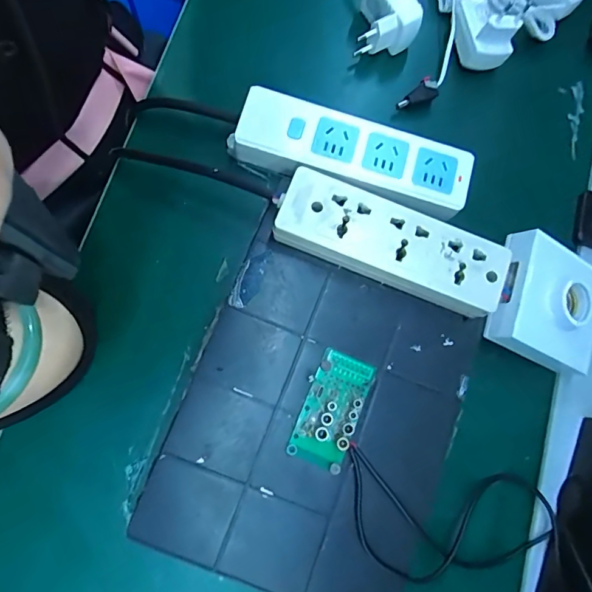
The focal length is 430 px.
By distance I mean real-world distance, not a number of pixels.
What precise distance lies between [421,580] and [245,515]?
0.422 feet

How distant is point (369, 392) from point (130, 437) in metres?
0.180

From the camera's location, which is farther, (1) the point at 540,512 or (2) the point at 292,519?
(1) the point at 540,512

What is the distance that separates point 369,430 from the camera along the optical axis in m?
0.308

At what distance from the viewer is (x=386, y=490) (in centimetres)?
30.0

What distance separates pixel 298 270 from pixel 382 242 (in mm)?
69

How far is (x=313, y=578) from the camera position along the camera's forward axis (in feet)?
0.939

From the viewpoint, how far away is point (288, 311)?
12.76 inches

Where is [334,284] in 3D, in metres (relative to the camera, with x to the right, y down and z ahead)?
(0.030, -0.009, 0.330)

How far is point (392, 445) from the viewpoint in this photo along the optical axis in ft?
1.012

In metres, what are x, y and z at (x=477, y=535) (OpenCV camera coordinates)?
(0.135, 0.178, 0.318)

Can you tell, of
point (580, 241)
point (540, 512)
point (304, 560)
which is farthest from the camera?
point (580, 241)

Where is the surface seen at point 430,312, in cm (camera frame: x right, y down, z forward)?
(10.5, 1.3, 33.2)

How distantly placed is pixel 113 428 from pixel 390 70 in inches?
15.33

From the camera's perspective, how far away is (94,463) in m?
0.310

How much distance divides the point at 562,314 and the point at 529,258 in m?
0.048

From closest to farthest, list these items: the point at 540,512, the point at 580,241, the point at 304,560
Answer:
the point at 304,560 → the point at 540,512 → the point at 580,241

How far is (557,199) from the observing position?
0.420m

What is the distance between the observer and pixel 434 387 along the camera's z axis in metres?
0.321

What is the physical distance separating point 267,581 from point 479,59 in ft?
1.575

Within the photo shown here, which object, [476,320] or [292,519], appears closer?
[292,519]

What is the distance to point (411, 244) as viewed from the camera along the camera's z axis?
1.001 feet
